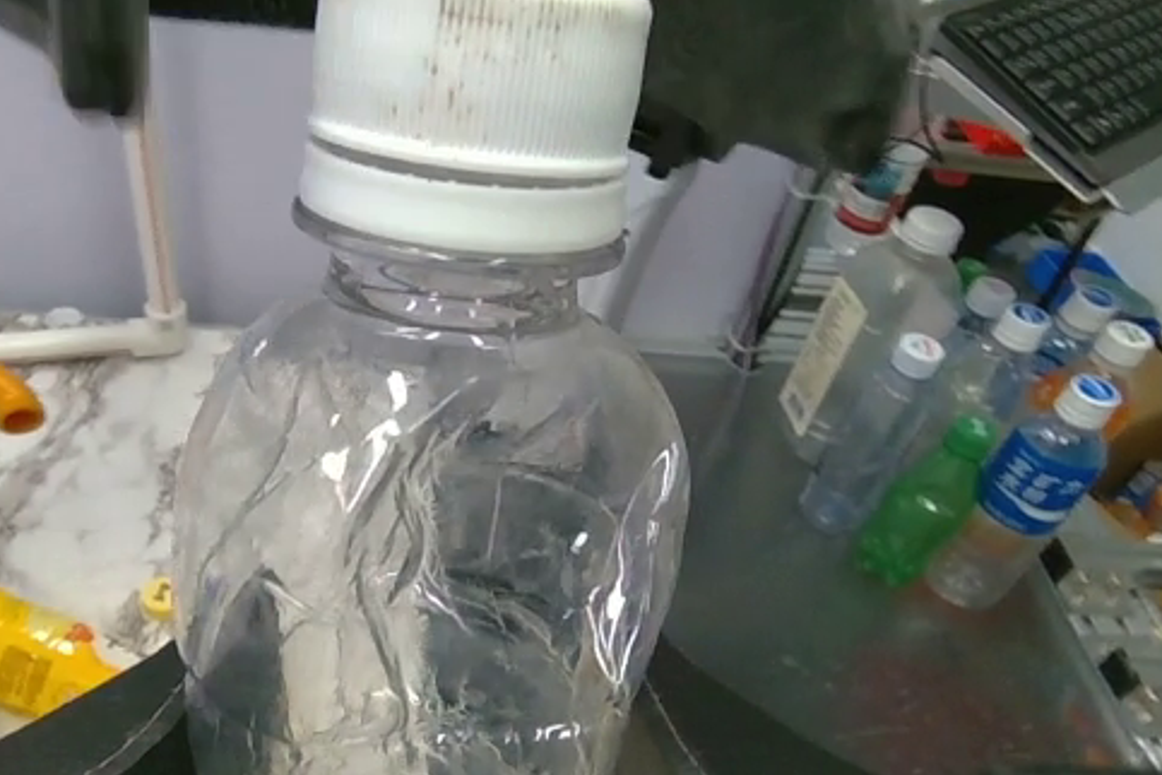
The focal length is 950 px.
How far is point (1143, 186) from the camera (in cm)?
55.5
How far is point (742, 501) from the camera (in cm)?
80.5
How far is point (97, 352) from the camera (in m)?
0.815
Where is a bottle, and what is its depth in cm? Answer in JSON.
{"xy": [431, 506], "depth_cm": 8.4}
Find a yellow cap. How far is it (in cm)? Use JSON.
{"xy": [155, 598], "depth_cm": 65.9}
